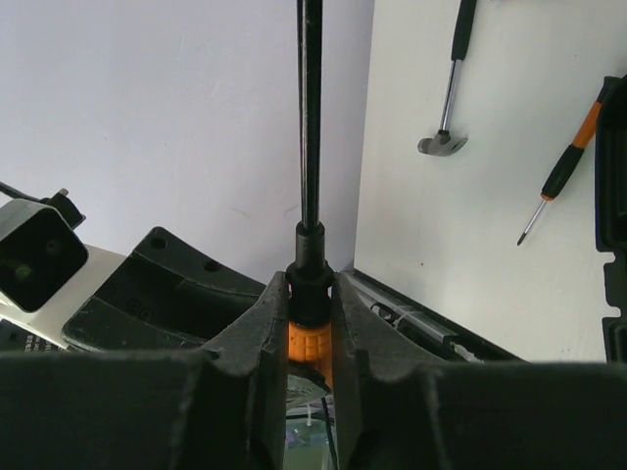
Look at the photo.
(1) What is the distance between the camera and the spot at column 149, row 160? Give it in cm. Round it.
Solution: 67
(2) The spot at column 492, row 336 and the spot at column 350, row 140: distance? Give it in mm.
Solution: 496
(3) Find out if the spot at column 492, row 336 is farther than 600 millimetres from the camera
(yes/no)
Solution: no
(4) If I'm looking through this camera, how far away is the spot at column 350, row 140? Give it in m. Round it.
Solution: 0.76
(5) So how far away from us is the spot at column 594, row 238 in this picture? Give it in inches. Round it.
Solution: 11
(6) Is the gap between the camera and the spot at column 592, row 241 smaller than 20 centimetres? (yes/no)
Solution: no
